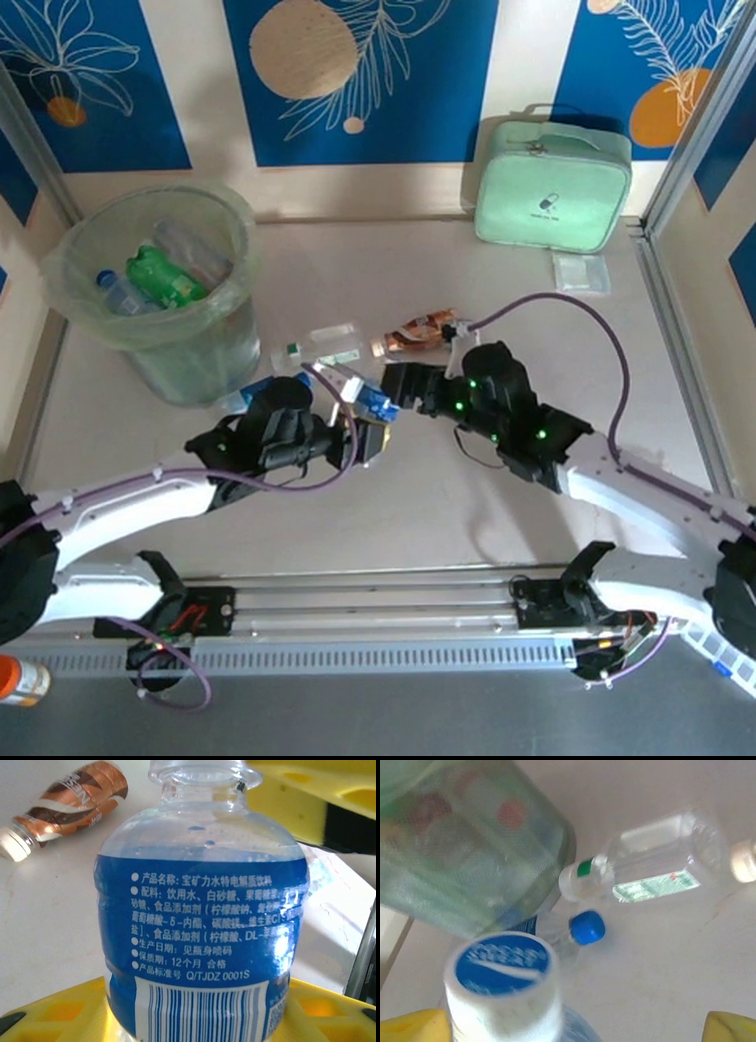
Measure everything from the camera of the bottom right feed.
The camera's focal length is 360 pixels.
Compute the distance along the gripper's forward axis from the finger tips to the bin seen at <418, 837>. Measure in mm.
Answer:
231 mm
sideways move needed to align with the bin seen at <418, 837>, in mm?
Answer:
137 mm to the left
